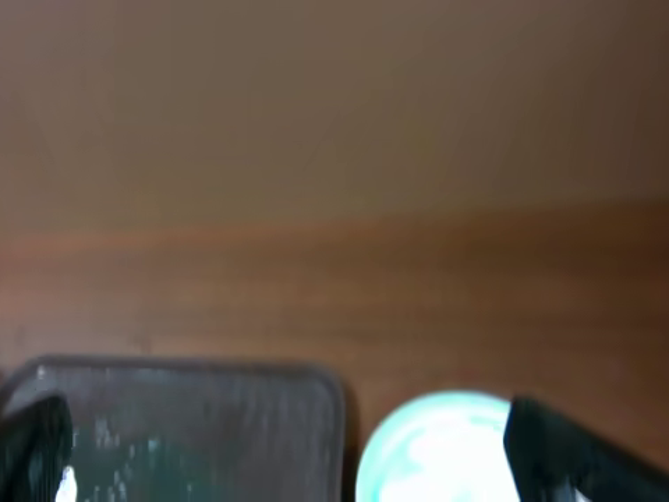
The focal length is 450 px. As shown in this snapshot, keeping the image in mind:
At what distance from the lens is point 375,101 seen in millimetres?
558

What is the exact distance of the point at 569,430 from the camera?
0.263ft

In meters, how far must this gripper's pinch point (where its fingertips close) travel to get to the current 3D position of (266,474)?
0.360

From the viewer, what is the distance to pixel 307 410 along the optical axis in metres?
0.453

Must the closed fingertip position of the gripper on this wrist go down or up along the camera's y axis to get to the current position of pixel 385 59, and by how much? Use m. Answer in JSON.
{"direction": "up", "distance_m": 0.254}

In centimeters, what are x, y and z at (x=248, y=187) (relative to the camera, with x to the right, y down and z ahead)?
(-12.5, -9.2, 64.8)

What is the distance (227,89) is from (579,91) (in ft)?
1.353

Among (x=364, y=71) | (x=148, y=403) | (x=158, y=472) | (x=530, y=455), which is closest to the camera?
(x=530, y=455)

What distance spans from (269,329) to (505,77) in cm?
40.0

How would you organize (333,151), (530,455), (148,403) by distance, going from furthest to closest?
(333,151) > (148,403) > (530,455)

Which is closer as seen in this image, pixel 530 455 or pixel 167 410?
pixel 530 455

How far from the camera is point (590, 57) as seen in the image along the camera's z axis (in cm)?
52.0

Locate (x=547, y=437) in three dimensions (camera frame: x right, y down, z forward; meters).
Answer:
(0.038, 0.033, 0.084)

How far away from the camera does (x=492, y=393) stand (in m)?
0.454

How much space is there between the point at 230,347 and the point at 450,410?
0.250 m

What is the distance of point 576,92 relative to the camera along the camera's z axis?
54.6 centimetres

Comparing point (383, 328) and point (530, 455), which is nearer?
point (530, 455)

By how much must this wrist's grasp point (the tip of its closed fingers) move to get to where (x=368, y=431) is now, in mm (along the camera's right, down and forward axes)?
(41, 137, 340)

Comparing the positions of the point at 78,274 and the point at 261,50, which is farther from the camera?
the point at 78,274

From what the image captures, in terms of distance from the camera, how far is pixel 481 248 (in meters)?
0.608

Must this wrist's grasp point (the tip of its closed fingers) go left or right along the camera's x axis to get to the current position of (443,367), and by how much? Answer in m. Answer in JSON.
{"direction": "right", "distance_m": 0.121}

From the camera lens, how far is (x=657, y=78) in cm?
53.4

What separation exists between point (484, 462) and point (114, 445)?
351 mm

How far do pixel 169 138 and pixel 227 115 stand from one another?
0.308 feet

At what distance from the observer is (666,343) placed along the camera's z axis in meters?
0.479

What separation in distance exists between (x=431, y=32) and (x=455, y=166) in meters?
0.176

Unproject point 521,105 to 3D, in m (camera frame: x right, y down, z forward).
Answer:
(0.220, -0.173, 0.557)
